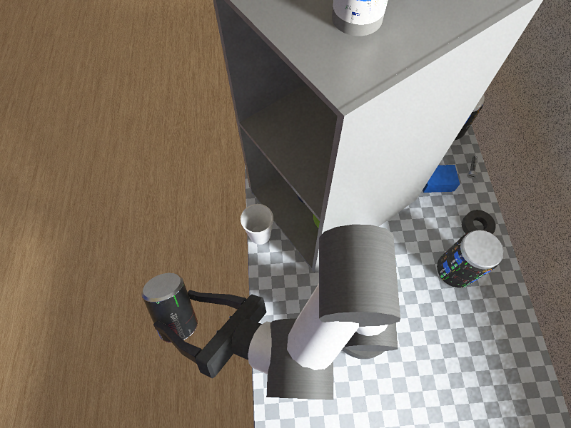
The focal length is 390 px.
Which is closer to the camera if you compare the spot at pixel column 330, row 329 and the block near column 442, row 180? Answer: spot at pixel column 330, row 329
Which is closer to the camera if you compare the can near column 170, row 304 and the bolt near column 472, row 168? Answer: can
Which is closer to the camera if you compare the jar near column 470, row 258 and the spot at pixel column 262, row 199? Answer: jar near column 470, row 258
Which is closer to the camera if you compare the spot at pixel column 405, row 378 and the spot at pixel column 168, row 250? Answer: spot at pixel column 405, row 378
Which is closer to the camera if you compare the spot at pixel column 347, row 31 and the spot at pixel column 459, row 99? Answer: spot at pixel column 347, row 31
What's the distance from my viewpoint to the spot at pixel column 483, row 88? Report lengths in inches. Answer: 23.7
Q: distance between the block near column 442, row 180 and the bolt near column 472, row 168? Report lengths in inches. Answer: 4.0
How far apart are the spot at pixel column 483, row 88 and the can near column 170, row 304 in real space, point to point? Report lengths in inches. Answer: 24.2
